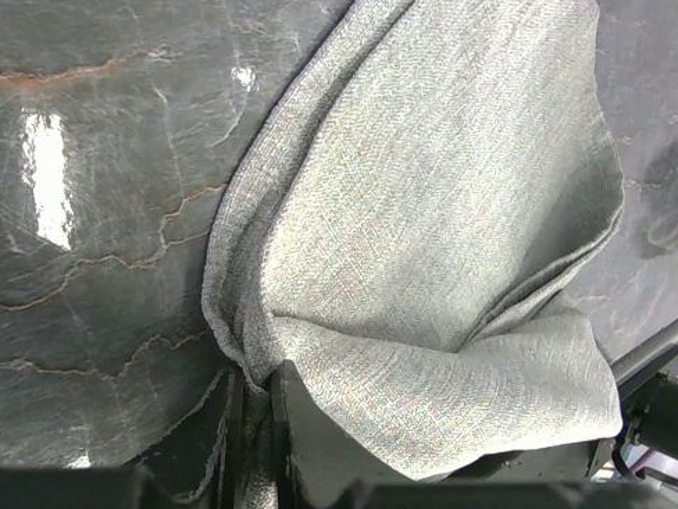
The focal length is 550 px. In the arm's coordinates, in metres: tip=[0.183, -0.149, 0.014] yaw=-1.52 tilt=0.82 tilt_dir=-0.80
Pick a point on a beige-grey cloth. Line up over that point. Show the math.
Beige-grey cloth: pixel (425, 188)
Spot straight below the gripper: (258, 373)
Offset right in the picture ≈ 0.079 m
Offset up in the picture ≈ 0.041 m
Picture right, in the arm's axes = (cos(yaw), sin(yaw)) = (cos(-1.52), sin(-1.52)) = (0.051, -0.999)
Picture up, in the arm's axes = (-sin(yaw), cos(yaw)) = (0.999, 0.051)
Move = offset right · picture right + offset up · picture up = 0.079 · (0.051, -0.999) + 0.041 · (0.999, 0.051) = (0.045, -0.077) m
Target = tip + move = (0.183, -0.149) + (0.045, -0.077) = (0.228, -0.226) m
Length of the move = √(0.045² + (-0.077)²) = 0.089 m
Already lined up (within 0.02 m)? 0.089 ≥ 0.02, so no
